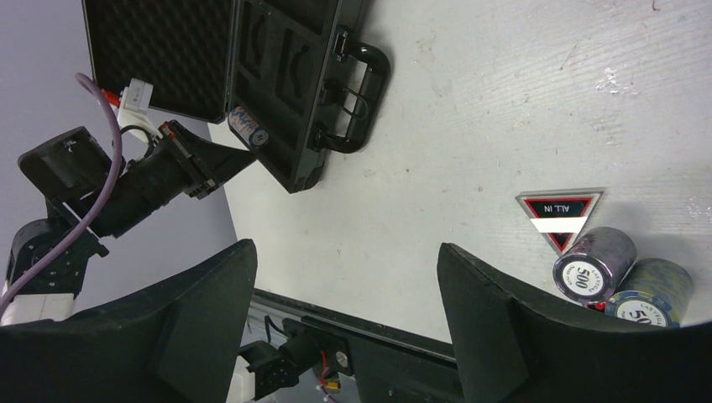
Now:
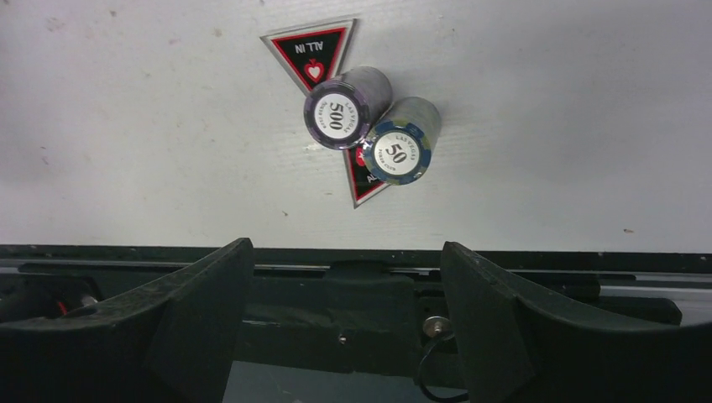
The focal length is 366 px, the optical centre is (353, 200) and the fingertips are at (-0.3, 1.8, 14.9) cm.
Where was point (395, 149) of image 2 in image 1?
[640, 315]
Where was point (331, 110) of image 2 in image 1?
[578, 273]
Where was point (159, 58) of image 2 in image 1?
[433, 200]
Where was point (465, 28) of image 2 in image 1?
out of view
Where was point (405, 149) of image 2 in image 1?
[650, 316]
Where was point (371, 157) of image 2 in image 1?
[613, 314]
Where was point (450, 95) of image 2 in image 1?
[705, 264]
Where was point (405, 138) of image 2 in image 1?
[650, 307]
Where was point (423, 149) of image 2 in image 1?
[670, 320]
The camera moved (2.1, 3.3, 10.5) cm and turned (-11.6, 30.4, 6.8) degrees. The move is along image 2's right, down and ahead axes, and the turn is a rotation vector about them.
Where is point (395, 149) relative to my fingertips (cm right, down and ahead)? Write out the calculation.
Same point in image 1: (640, 315)
Lens distortion: small
Without the rotation = (640, 315) rotated by (11.6, -30.4, -6.8) degrees = (403, 205)
Parallax in y = 205 − 149 = 56 px
Pixels from centre = 205 − 200 = 5 px
Depth = (focal length × move down − pixels from centre × move ahead) ÷ parallax = (366 × 3.3 − 5 × 10.5) ÷ 56 = (1207.8 − 52.5) ÷ 56 = 1155.3 ÷ 56 = 20.6 cm
Right of the camera = (x − centre x) × depth ÷ focal length = (395 − 353) × 20.6 ÷ 366 = 2.4 cm
Down from the camera = (y − centre y) × depth ÷ focal length = (149 − 200) × 20.6 ÷ 366 = -2.9 cm
Offset = (right, down, depth) − fingertips = (2.4, -2.9, 20.6) − (-0.3, 1.8, 14.9) = (2.7, -4.7, 5.7) cm
Between the fingers? no
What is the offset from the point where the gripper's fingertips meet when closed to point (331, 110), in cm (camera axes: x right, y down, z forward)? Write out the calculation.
Same point in image 1: (578, 273)
Lens distortion: small
Without the rotation = (578, 273) rotated by (11.6, -30.4, -6.8) degrees = (361, 179)
Parallax in y = 179 − 110 = 69 px
Pixels from centre = 179 − 200 = -21 px
Depth = (focal length × move down − pixels from centre × move ahead) ÷ parallax = (366 × 3.3 − (-21) × 10.5) ÷ 69 = (1207.8 − (-220.5)) ÷ 69 = 1428.3 ÷ 69 = 20.7 cm
Right of the camera = (x − centre x) × depth ÷ focal length = (331 − 353) × 20.7 ÷ 366 = -1.2 cm
Down from the camera = (y − centre y) × depth ÷ focal length = (110 − 200) × 20.7 ÷ 366 = -5.1 cm
Offset = (right, down, depth) − fingertips = (-1.2, -5.1, 20.7) − (-0.3, 1.8, 14.9) = (-0.9, -6.9, 5.8) cm
Between the fingers? no
